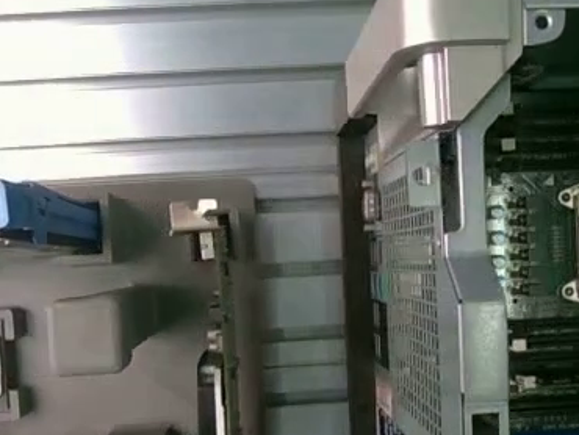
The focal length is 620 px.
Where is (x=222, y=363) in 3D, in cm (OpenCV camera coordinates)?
(-3.3, 7.2, 29.5)

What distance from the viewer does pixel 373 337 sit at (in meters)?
0.360

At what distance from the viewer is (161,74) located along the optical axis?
0.381 m

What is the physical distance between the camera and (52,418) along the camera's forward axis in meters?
0.355

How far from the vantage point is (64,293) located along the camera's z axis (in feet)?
1.183

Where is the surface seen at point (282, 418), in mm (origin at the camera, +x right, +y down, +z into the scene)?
(-4, 124, 371)

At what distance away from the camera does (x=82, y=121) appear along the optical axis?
377 mm

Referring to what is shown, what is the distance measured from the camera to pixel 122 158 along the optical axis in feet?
1.234

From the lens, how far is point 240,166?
15.00 inches

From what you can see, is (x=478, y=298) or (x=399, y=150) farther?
(x=399, y=150)

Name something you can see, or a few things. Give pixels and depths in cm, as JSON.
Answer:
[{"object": "tray", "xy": [86, 321], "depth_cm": 22.6}, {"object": "gpu", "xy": [216, 384], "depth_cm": 29.0}]

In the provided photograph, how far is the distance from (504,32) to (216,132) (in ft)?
0.657

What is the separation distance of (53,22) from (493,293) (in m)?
0.306

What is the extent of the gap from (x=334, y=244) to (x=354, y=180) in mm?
42

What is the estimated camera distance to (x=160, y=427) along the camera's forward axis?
35.9 cm

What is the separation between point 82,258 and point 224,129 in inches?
4.61

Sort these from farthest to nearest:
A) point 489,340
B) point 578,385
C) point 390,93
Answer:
point 578,385 → point 390,93 → point 489,340

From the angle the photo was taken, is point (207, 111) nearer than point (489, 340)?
No
